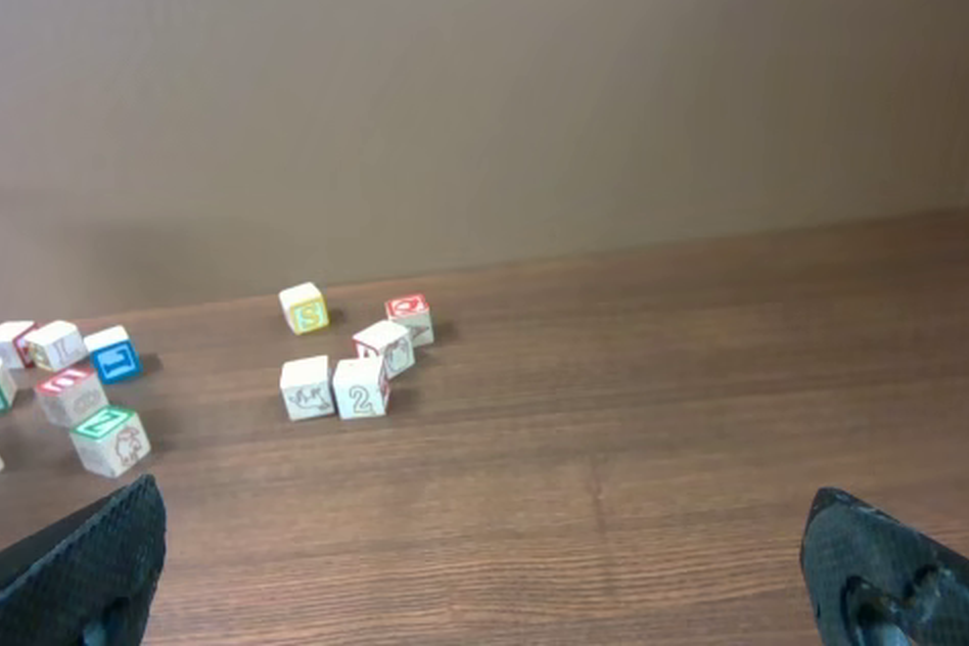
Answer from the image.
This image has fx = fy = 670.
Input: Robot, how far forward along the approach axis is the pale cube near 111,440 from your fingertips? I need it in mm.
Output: 255
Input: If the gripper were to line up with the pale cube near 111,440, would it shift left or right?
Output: left
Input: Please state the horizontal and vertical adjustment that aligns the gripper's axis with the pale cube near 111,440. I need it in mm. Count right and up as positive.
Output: (-232, -190)
